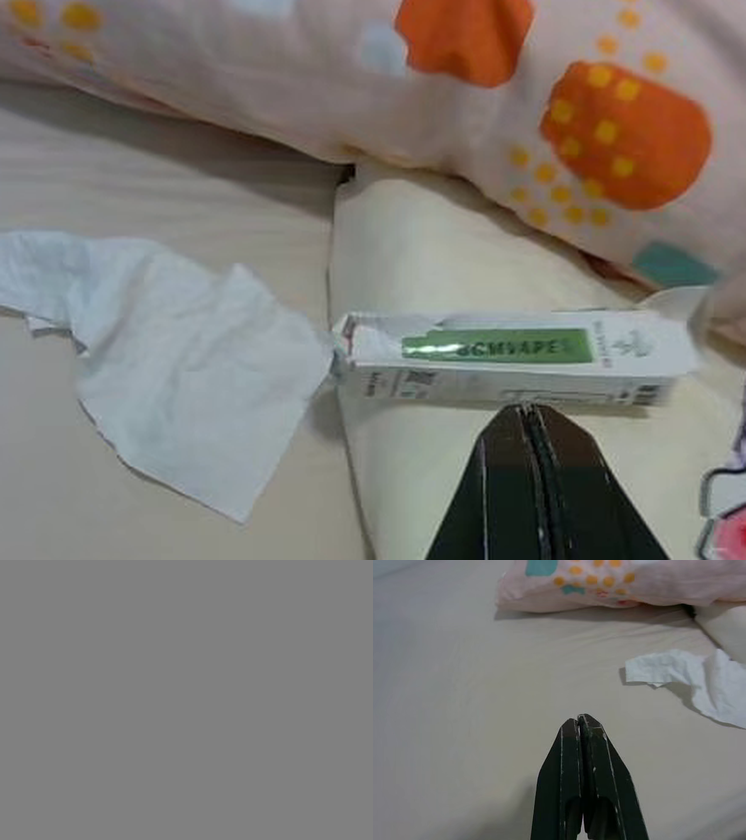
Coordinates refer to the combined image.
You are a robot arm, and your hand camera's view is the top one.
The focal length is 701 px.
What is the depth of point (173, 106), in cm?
36.2
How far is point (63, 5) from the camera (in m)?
0.326
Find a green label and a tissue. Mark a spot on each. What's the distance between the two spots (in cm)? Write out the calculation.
Green label: at (511, 358), depth ≈ 27.3 cm
Tissue: at (165, 355), depth ≈ 29.6 cm
Difference in the image plane ≈ 14.6 cm
Depth difference = 29.6 - 27.3 = 2.3 cm
Straight-line distance = sqrt(difference in the image plane^2 + depth difference^2) = sqrt(14.6^2 + 2.3^2) = 14.8 cm
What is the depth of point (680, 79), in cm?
29.7
